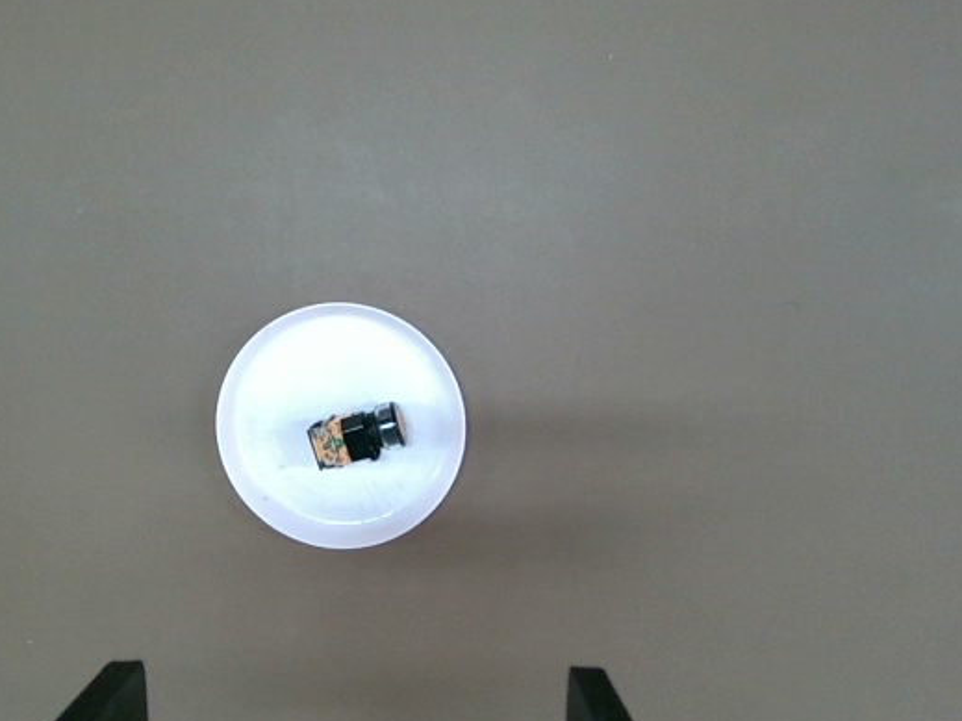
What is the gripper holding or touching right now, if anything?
Nothing
Lateral shift needed to align the end effector with the plate located at (267, 477)?
9.5 centimeters left
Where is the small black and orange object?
It is lying on the round white plate.
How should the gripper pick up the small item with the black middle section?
Grip it gently across its narrow sides
